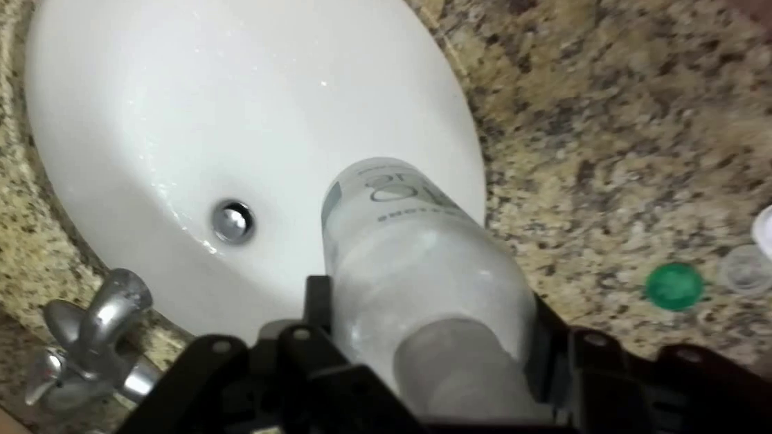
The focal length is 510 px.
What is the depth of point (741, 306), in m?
0.338
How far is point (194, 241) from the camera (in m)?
0.463
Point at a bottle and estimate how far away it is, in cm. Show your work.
Position in the image: (419, 260)
Edges: (331, 303), (528, 284)
Apparent size = √((528 - 331)² + (303 - 284)²) = 198 px
Physical size ≈ 5.5 cm
Distance = focal length × physical size / apparent size = 510 × 5.5 / 198 = 14.2 cm
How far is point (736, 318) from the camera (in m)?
0.341
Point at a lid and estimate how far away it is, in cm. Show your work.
Position in the image: (675, 285)
Edges: (674, 262), (674, 311)
Apparent size = 311 - 262 = 49 px
Physical size ≈ 3.5 cm
Distance = focal length × physical size / apparent size = 510 × 3.5 / 49 = 36.4 cm
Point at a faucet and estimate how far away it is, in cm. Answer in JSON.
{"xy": [94, 336], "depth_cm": 39.7}
